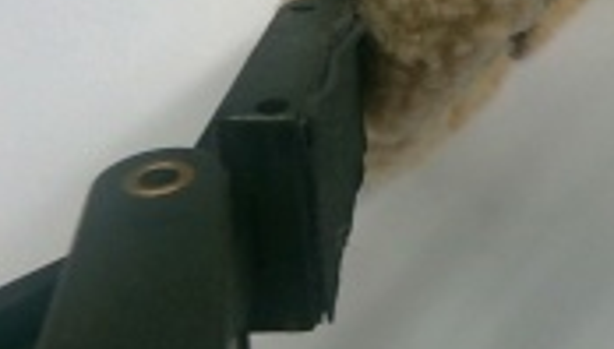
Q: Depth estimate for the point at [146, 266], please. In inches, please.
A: 2.8 inches
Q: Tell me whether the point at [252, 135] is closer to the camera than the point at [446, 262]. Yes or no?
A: yes
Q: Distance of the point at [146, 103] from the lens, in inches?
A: 7.5 inches
